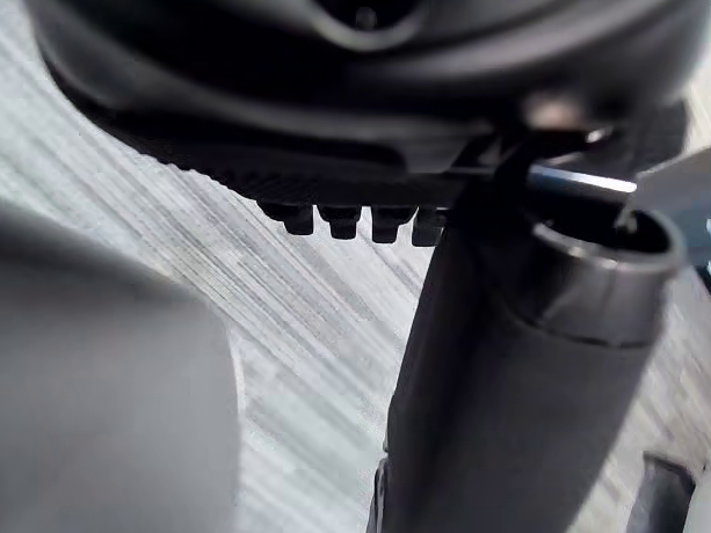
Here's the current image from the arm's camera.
The camera is separated from pixel (531, 238) by 43 mm.
The camera is separated from pixel (294, 250) by 640 mm.
The camera is separated from pixel (74, 147) by 521 mm.
The camera is separated from pixel (161, 203) by 558 mm.
The camera is separated from pixel (592, 14) by 37 mm.
The camera is separated from pixel (17, 109) by 497 mm.
The distance of pixel (294, 250) from pixel (592, 14) is about 619 mm.
